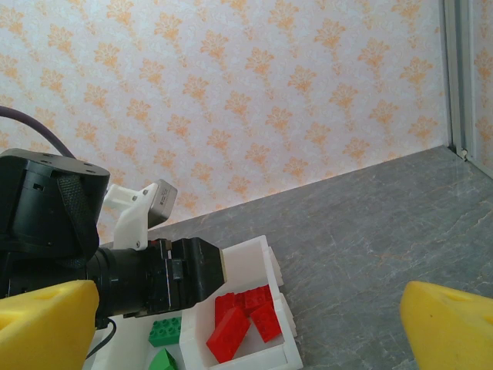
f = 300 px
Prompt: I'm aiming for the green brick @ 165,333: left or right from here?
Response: I'm going with left.

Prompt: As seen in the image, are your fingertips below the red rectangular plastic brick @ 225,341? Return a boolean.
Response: False.

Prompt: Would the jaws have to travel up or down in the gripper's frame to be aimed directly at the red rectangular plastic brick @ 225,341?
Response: It's down.

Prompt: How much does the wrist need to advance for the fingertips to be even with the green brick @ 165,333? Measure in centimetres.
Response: 23.5 cm or so.

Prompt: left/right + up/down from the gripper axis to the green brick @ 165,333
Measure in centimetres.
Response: It's 12.7 cm left and 32.6 cm down.

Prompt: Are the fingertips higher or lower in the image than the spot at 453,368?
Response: The fingertips are higher in the image.

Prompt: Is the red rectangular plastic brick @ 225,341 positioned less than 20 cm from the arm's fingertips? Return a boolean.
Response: False

